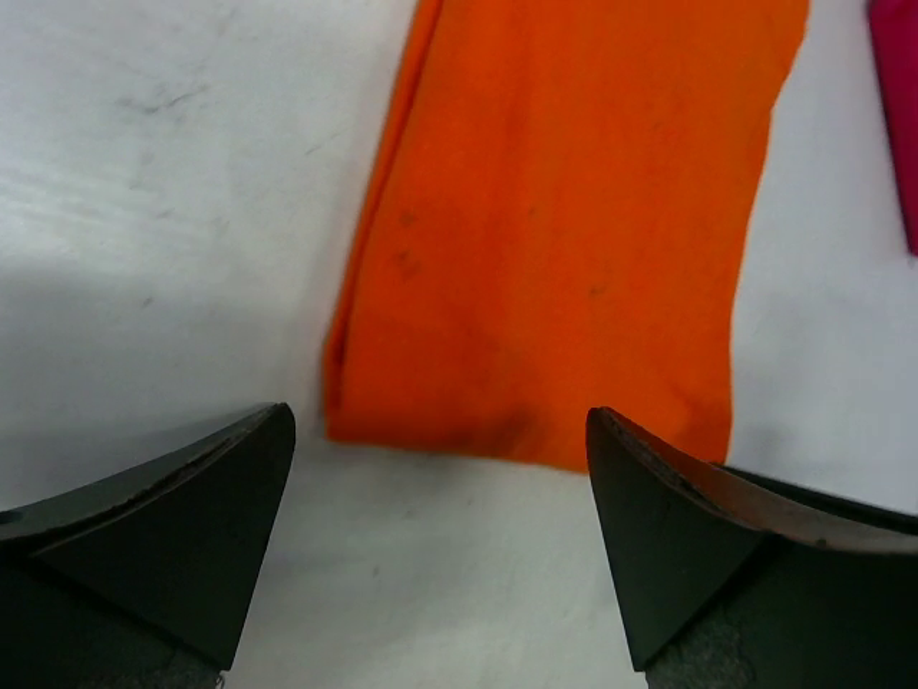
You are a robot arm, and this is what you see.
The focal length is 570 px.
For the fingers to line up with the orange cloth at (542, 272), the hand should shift 3.4 centimetres to the right.
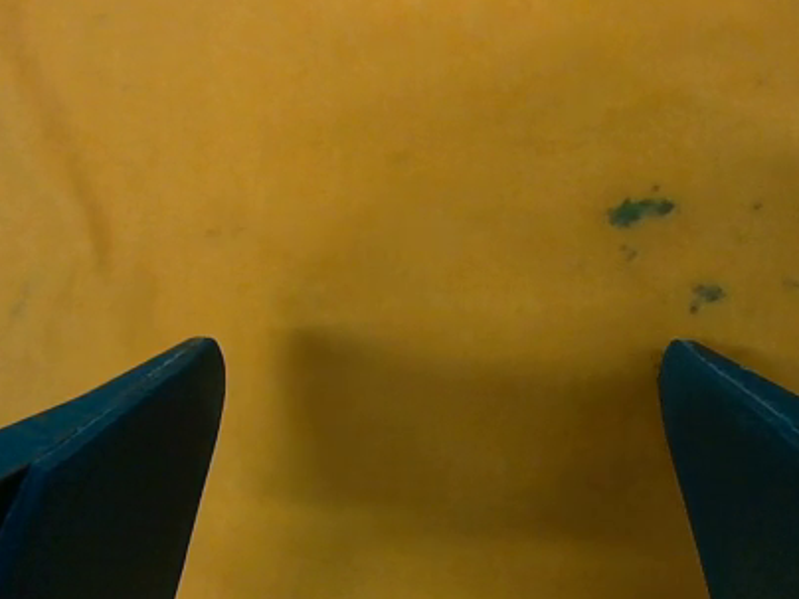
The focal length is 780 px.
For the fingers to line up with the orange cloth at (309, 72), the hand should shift 2.7 centimetres to the left.
